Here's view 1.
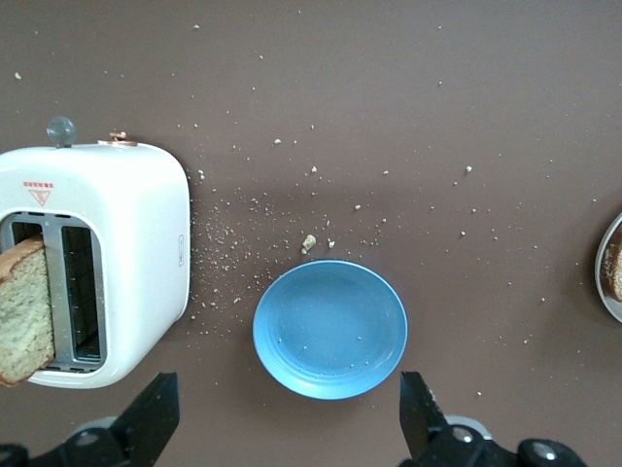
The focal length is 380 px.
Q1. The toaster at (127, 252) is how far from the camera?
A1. 32.5 cm

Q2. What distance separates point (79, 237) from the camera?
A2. 33.3 cm

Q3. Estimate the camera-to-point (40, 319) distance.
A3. 32.6 cm

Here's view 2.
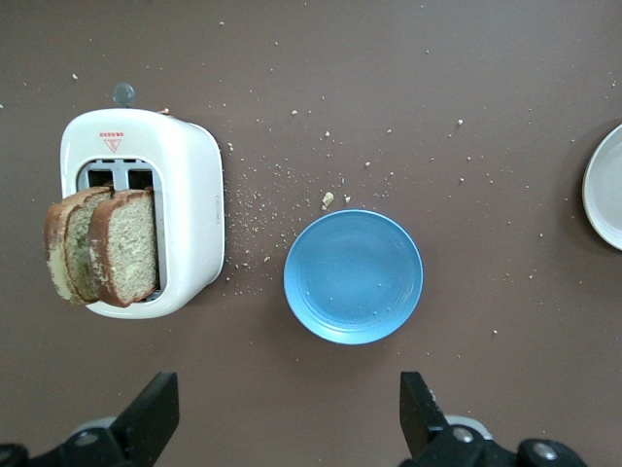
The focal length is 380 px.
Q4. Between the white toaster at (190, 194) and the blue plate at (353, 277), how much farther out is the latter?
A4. 15.2 cm

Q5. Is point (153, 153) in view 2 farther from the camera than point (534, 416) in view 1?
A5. no

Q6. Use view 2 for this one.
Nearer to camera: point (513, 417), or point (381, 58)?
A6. point (381, 58)

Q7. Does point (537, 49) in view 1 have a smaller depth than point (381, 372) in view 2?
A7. yes

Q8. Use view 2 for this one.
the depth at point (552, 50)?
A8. 50.5 cm

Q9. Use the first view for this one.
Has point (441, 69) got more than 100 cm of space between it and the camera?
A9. no

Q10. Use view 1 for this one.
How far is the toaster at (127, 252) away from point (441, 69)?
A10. 38.0 cm

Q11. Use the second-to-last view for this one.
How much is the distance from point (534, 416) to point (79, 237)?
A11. 62.1 cm

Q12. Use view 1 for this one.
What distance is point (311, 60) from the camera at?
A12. 42.3 cm

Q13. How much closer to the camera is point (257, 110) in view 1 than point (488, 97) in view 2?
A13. 7.8 cm

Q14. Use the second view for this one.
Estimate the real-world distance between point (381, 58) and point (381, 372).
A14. 45.8 cm

